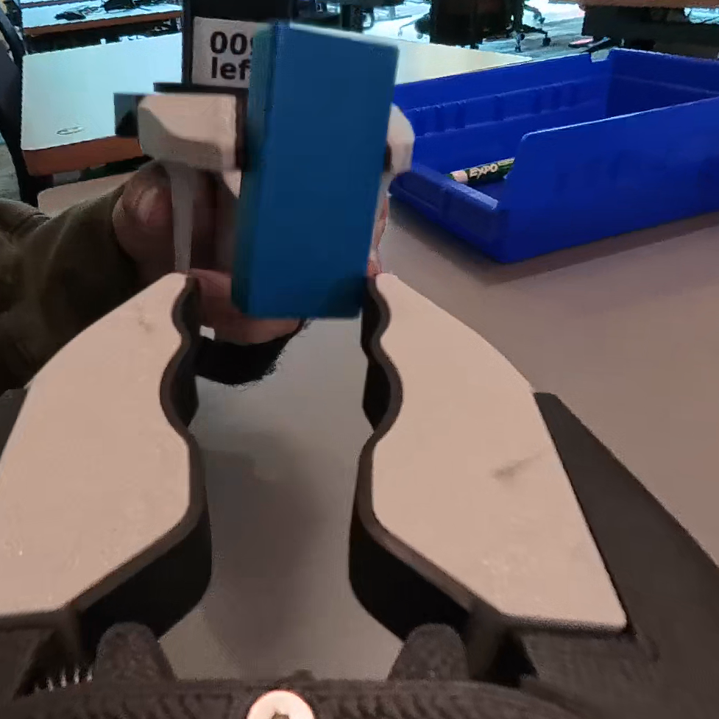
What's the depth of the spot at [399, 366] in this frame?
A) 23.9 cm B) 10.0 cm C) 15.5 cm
B) 10.0 cm

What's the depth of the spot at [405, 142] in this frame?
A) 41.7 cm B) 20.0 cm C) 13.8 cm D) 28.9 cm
C) 13.8 cm

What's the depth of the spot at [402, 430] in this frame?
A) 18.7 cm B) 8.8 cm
B) 8.8 cm

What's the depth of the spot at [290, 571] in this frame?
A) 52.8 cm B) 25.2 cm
B) 25.2 cm

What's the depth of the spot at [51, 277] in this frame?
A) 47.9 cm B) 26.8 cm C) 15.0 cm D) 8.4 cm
B) 26.8 cm

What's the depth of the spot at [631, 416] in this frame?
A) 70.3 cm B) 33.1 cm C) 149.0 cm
B) 33.1 cm

